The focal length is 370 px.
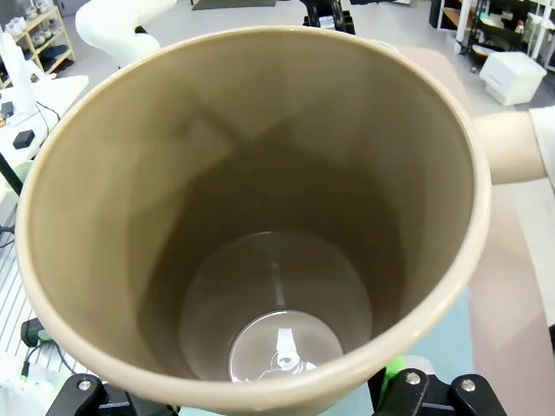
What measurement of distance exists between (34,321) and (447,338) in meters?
0.68

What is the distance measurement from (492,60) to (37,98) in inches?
101.99

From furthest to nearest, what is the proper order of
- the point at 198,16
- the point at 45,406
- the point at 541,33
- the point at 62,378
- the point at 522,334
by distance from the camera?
the point at 198,16, the point at 541,33, the point at 62,378, the point at 45,406, the point at 522,334

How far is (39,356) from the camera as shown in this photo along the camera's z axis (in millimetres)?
559

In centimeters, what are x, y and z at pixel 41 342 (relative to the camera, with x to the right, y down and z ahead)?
(-43.7, 24.5, 55.5)

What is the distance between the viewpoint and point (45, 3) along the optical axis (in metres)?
2.60

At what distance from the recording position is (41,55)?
108.73 inches

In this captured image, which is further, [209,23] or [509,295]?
[209,23]

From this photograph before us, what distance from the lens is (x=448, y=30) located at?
9.947 feet

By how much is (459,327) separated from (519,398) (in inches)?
5.06

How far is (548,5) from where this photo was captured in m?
2.03

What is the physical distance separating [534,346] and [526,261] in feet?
0.45

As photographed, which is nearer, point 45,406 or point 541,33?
point 45,406

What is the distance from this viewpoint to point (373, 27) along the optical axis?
9.970 ft

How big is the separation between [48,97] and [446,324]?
1.25 metres

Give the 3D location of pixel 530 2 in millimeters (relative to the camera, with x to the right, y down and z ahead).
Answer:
(1953, -1609, 2066)

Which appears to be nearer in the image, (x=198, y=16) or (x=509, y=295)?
(x=509, y=295)

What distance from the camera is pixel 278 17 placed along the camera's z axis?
3.22 m

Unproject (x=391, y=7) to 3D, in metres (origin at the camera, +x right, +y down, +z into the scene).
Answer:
(1.201, -2.123, 3.393)

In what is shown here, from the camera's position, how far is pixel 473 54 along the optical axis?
2.54m

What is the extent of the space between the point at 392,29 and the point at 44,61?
3234 millimetres

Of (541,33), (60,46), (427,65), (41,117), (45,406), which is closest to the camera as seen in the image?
(45,406)

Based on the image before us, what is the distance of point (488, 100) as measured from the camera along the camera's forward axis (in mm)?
2240
